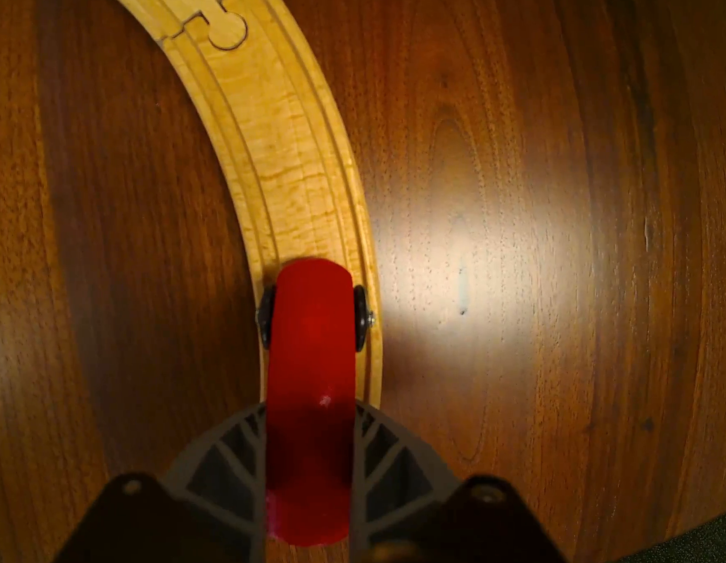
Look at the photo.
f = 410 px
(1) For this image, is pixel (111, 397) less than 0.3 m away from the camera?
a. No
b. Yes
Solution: b
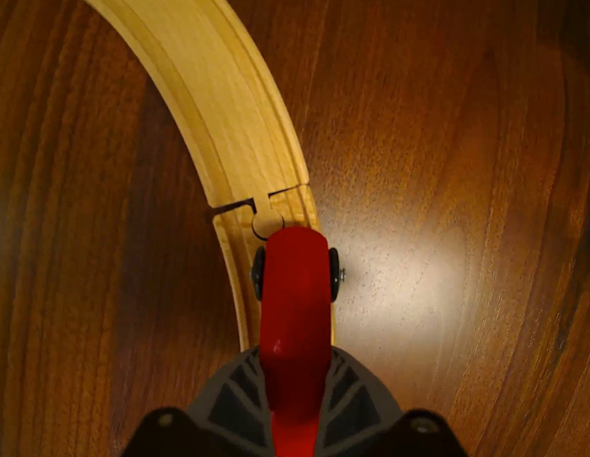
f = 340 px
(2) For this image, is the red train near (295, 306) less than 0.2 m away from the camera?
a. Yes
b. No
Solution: a
